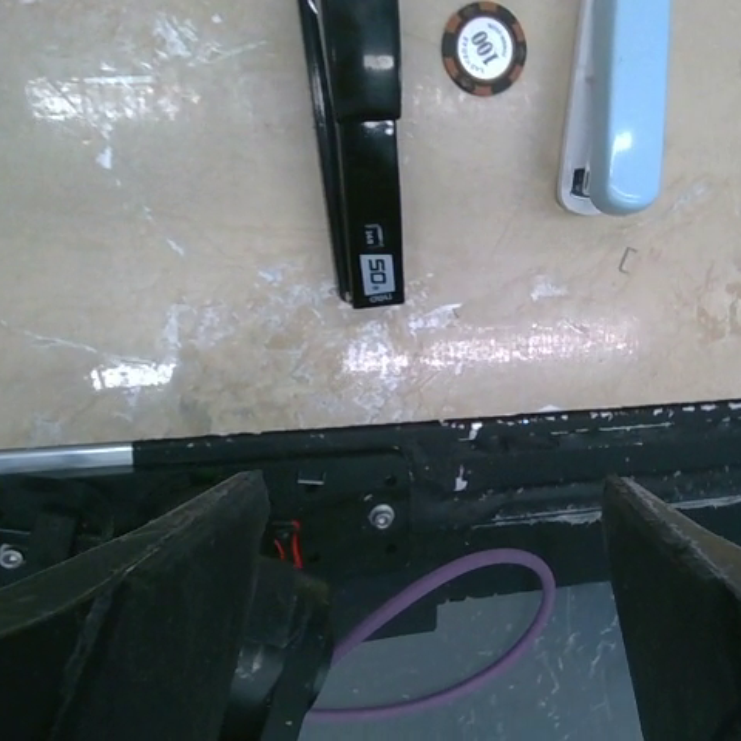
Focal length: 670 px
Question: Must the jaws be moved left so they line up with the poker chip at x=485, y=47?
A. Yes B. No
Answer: B

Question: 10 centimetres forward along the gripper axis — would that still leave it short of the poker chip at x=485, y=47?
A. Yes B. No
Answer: A

